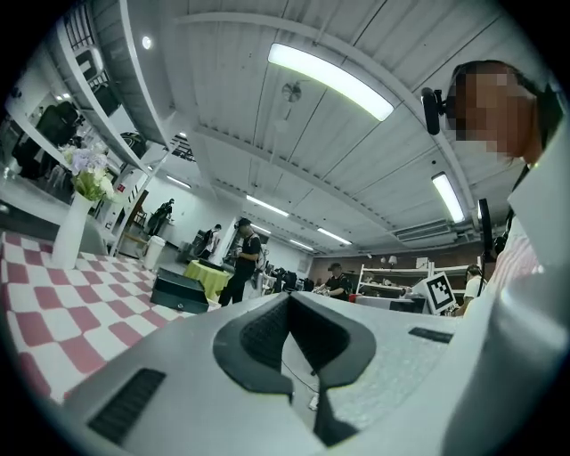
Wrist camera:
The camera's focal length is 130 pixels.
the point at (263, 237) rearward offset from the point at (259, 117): 289 cm
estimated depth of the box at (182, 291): 52 cm
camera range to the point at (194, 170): 384 cm
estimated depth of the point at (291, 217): 450 cm
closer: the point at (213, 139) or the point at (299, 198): the point at (213, 139)
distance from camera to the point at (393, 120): 110 cm
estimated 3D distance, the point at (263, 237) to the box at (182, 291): 411 cm
